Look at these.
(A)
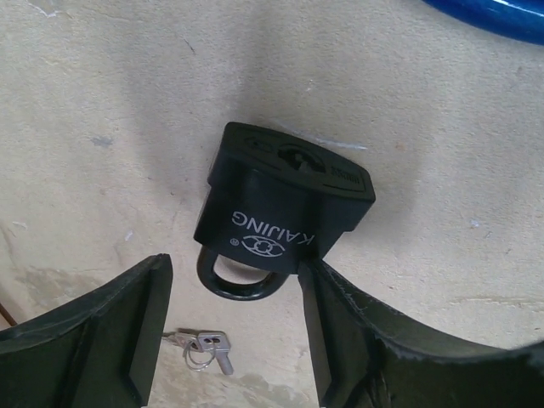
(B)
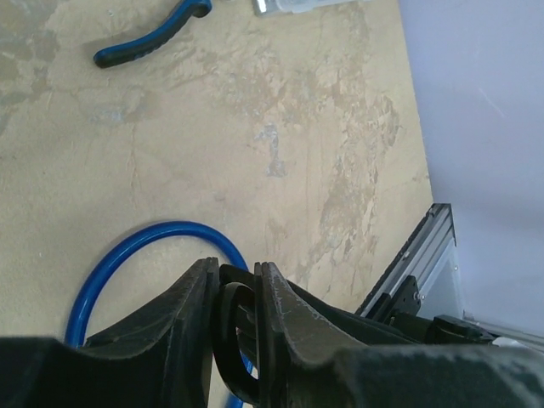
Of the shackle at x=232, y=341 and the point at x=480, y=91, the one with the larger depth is the point at x=480, y=91.
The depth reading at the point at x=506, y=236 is 68.9 cm.
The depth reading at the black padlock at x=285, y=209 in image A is 12.7 cm.
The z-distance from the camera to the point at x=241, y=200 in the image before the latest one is 12.7 cm.
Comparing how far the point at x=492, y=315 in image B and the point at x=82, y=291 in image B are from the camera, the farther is the point at x=492, y=315 in image B.
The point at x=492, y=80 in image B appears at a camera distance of 57.7 cm.
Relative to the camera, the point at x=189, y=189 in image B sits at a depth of 30.4 cm.
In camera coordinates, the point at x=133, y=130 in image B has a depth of 26.5 cm.
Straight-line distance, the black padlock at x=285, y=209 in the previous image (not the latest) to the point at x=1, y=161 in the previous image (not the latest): 15.8 cm.
